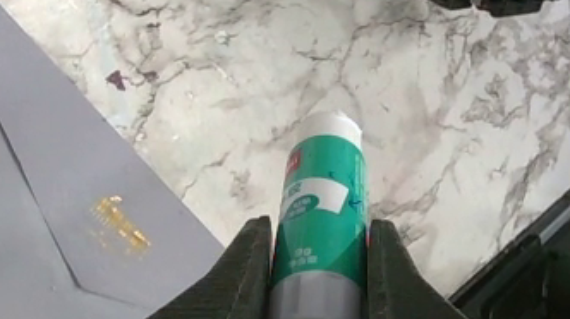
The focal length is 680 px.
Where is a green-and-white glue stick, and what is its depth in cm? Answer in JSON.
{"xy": [323, 180], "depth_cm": 14.7}
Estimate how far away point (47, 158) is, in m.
0.267
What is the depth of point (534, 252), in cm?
56.2
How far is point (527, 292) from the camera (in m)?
0.542
